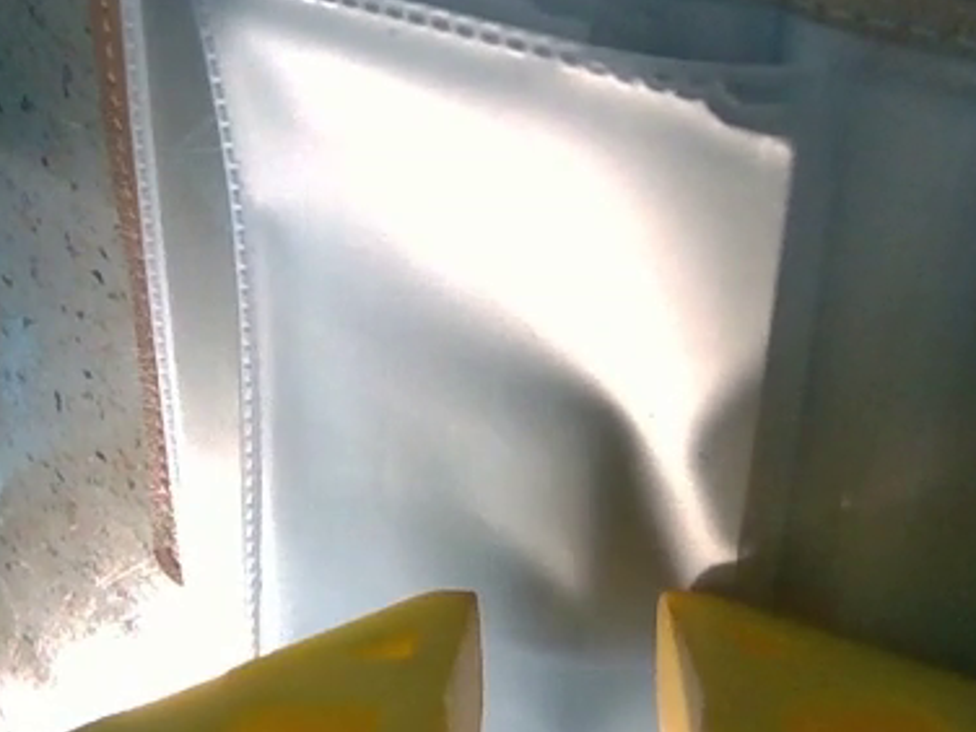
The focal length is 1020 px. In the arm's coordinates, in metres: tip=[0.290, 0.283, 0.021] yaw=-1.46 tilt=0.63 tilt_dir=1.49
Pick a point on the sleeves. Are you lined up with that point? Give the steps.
Sleeves: at (476, 307)
Where the gripper would land if lowered straight down: (606, 609)
Error right in the picture ≈ -0.014 m
Error up in the picture ≈ 0.029 m
Picture right, in the arm's axes = (cos(yaw), sin(yaw)) = (cos(-1.46), sin(-1.46)) = (0.111, -0.994)
Picture up, in the arm's axes = (-sin(yaw), cos(yaw)) = (0.994, 0.111)
Move = error right × picture right + error up × picture up = -0.014 × (0.111, -0.994) + 0.029 × (0.994, 0.111) = (0.027, 0.017) m
Goal = tip + move = (0.290, 0.283) + (0.027, 0.017) = (0.317, 0.300) m
Length of the move = √(0.027² + 0.017²) = 0.032 m
Lined up (within 0.02 m)? 0.032 ≥ 0.02, so no
